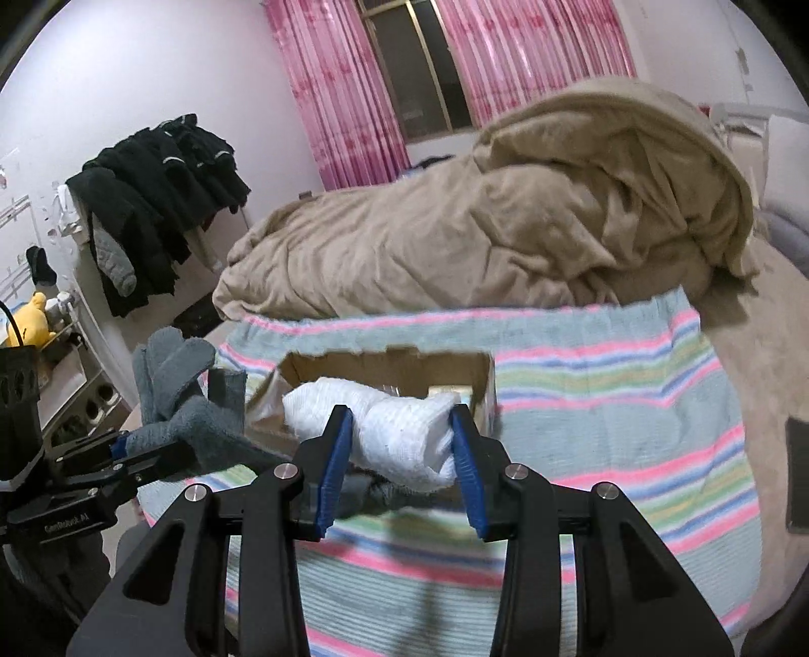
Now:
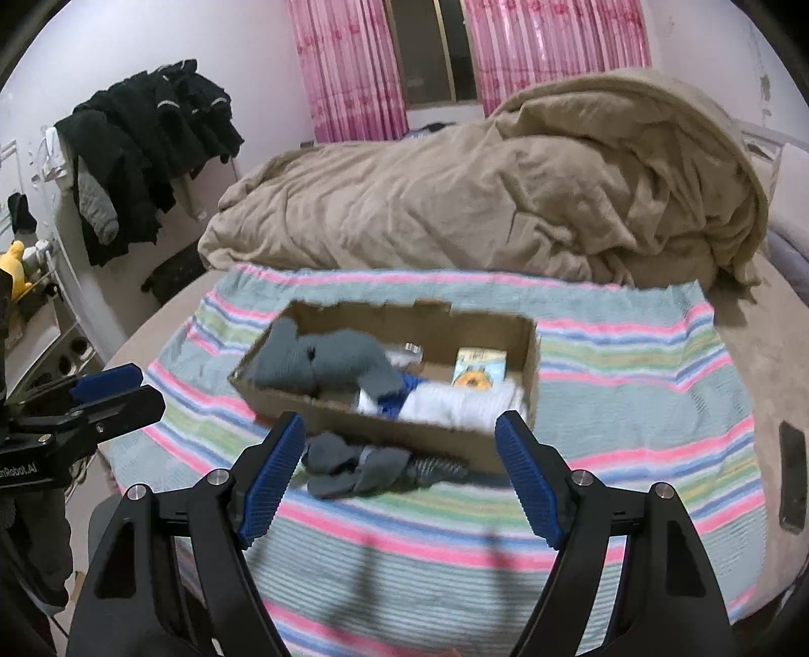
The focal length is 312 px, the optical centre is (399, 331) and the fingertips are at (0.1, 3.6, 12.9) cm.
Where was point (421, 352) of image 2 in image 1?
[397, 391]
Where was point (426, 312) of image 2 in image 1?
[397, 356]
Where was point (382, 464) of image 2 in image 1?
[353, 489]
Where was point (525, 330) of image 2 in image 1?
[485, 365]
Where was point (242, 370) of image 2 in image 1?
[250, 415]
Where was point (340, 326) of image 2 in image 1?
[330, 373]
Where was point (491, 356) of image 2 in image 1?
[457, 392]
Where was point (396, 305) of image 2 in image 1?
[372, 352]
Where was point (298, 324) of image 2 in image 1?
[287, 376]
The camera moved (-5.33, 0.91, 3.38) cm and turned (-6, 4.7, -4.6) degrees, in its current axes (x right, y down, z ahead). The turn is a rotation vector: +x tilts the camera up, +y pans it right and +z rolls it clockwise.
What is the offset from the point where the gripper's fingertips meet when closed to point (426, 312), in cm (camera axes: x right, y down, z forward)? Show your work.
Same point in image 1: (397, 356)
Lens distortion: small
With the camera's turn undone = (397, 356) rotated by (6, -4.7, 4.6) degrees = (371, 322)
Shift in x = 371 - 426 = -55 px
Pixels from centre = 371 - 399 = -28 px
Depth = (focal length * move right - pixels from centre * move ahead) / shift = (312 * (-5.33) - (-28) * 3.38) / (-55) = (-1662.96 - (-94.64)) / (-55) = -1568.32 / (-55) = 28.5 cm
Right of the camera = (x - centre x) * depth / focal length = (426 - 399) * 28.5 / 312 = 2.5 cm
Down from the camera = (y - centre y) * depth / focal length = (312 - 331) * 28.5 / 312 = -1.7 cm
From the fingertips = (right, down, depth) - fingertips = (2.5, -1.7, 28.5) - (0.1, 3.6, 12.9) = (2.4, -5.3, 15.6) cm
Is that point where the fingertips would close? no
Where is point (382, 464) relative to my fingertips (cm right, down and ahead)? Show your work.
Same point in image 1: (353, 489)
Lens distortion: too large to triangulate
Depth: about 20.0 cm
Right of the camera: about -1.2 cm
Down from the camera: about 9.1 cm
From the fingertips = (right, down, depth) - fingertips = (-1.2, 9.1, 20.0) - (0.1, 3.6, 12.9) = (-1.3, 5.5, 7.1) cm
Is that point where the fingertips would close? no
